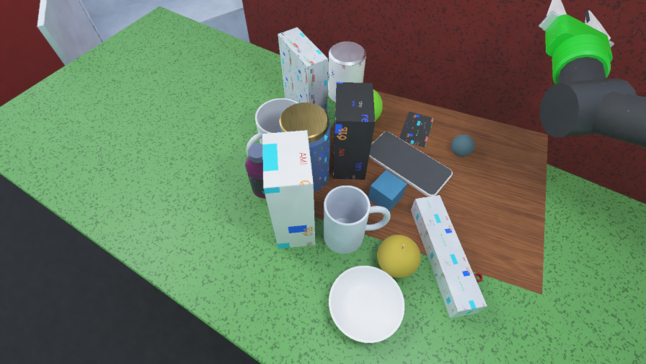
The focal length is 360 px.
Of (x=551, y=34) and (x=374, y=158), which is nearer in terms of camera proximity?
(x=551, y=34)

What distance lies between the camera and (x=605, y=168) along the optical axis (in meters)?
0.996

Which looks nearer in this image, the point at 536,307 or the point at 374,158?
the point at 536,307

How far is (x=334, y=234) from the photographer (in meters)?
0.536

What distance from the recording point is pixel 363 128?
0.551 meters

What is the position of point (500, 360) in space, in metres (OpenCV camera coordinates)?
(0.247, 0.249, 0.497)

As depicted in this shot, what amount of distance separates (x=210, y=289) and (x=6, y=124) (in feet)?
1.947

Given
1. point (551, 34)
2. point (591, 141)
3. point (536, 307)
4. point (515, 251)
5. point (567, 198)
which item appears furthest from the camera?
point (591, 141)

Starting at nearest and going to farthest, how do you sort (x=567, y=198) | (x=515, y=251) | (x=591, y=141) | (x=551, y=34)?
(x=551, y=34) → (x=515, y=251) → (x=567, y=198) → (x=591, y=141)

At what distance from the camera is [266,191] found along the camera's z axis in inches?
17.48

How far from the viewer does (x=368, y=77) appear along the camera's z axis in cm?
122.1

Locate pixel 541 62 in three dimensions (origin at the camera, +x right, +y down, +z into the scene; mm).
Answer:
(541, -296, 886)

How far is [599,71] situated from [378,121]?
39.5cm

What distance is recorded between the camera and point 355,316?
20.69 inches

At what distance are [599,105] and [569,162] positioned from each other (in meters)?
0.797

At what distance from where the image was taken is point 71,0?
1.039 m

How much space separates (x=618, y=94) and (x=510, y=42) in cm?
60.5

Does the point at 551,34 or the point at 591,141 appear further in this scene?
the point at 591,141

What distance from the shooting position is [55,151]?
702 millimetres

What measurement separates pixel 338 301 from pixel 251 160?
0.256 metres

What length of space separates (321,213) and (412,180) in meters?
0.180

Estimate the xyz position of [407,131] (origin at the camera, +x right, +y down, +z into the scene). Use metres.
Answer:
(0.174, -0.105, 0.734)

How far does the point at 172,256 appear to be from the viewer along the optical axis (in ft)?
1.905
